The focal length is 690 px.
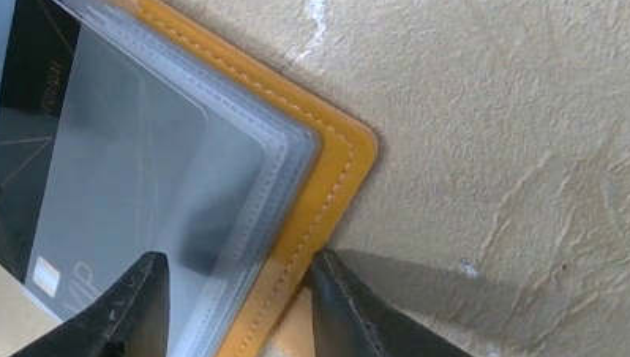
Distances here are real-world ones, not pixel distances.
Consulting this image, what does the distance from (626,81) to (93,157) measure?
109mm

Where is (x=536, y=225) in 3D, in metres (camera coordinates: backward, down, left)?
(-0.130, 0.009, -0.040)

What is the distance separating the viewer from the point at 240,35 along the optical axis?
138 millimetres

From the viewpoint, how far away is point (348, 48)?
130 mm

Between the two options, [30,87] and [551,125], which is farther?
[30,87]

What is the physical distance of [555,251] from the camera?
130 mm

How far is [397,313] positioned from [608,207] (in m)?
0.044

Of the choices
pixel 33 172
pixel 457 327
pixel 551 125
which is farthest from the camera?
pixel 33 172

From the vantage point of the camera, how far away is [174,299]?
0.163 meters

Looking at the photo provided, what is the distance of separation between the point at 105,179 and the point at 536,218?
0.308 feet

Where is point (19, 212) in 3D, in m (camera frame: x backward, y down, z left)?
(-0.175, 0.009, 0.078)

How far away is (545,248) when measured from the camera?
0.131 m

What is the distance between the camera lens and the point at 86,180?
0.160 metres

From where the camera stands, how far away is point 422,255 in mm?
142

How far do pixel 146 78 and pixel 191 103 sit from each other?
0.039 feet

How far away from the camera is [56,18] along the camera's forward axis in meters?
0.146

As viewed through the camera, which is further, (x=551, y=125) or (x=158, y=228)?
(x=158, y=228)

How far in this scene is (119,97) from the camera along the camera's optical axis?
14.7 centimetres

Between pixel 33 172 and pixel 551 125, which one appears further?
pixel 33 172

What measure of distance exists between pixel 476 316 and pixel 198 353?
2.72 inches

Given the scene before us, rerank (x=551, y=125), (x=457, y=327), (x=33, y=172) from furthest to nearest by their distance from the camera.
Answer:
1. (x=33, y=172)
2. (x=457, y=327)
3. (x=551, y=125)

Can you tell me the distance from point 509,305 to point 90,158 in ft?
0.318

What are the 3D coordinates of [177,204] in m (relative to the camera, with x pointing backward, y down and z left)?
(-0.151, 0.006, 0.031)
